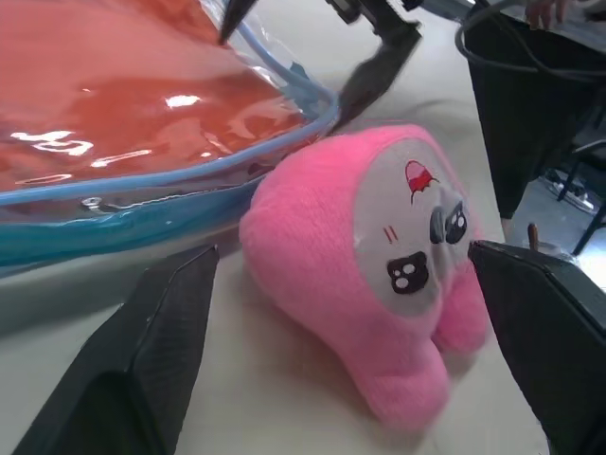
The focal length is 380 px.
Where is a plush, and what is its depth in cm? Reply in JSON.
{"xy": [356, 231], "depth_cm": 11.8}
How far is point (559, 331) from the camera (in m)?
0.067
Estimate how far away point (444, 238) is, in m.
0.135
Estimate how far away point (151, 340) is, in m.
0.061
